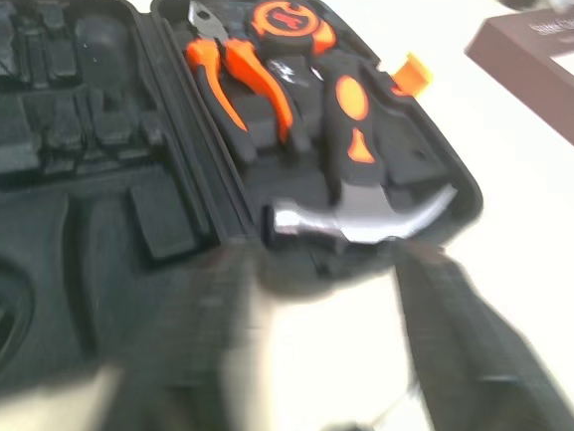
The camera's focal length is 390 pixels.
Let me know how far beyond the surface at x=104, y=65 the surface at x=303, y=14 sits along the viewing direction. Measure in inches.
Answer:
Something like 2.2 inches.
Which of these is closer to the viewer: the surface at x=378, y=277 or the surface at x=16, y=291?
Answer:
the surface at x=16, y=291
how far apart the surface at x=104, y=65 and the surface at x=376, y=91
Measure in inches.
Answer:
They're about 6.9 inches apart.
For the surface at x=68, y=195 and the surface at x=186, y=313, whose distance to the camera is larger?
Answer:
That's the surface at x=68, y=195.
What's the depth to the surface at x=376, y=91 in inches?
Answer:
10.3 inches or so.
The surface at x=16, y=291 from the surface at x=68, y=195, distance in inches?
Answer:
approx 2.0 inches
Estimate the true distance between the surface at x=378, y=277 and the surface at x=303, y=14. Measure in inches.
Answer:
About 8.4 inches apart.
